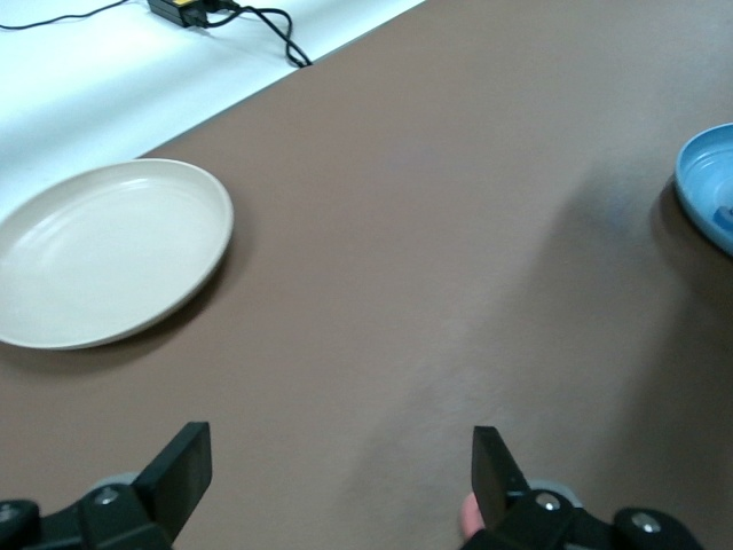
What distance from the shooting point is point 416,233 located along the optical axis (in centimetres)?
36.6

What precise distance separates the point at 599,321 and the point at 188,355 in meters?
0.285

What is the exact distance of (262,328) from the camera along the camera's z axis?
31.5 cm

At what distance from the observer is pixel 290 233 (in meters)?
0.372

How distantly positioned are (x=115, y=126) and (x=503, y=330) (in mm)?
444

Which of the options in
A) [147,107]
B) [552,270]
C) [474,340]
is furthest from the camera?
[147,107]

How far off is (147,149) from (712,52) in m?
0.659

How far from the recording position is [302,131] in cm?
46.3

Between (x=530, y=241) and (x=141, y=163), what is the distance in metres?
0.346

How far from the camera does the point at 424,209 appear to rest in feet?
1.262

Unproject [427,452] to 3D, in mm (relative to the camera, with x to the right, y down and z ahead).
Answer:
(34, 100, 258)

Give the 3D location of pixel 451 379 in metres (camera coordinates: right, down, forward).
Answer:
(0.052, 0.064, 0.285)

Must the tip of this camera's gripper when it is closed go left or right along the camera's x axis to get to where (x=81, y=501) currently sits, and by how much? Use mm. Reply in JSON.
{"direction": "left", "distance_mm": 58}

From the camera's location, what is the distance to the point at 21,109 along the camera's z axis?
483mm

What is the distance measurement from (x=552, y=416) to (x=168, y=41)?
2.001ft

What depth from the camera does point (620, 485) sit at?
0.241 metres

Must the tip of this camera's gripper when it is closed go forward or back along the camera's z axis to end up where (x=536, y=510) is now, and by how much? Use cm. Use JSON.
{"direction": "back", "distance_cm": 6.3}

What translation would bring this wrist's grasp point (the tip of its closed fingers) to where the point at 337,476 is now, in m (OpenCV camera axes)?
(-0.008, 0.049, 0.087)

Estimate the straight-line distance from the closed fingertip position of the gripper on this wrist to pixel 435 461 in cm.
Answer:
11.0

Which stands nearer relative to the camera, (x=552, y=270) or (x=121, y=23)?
(x=552, y=270)

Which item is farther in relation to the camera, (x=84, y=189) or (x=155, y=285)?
(x=84, y=189)

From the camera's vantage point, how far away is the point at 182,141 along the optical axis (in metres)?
0.458

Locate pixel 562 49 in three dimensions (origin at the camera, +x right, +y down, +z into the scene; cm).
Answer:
(24.1, -28.8, 55.1)

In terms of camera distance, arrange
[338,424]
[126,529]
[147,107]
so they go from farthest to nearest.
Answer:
[147,107] > [338,424] > [126,529]

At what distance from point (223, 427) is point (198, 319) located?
8.8cm

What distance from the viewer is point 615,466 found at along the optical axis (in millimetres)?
247

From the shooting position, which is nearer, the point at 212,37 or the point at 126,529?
the point at 126,529
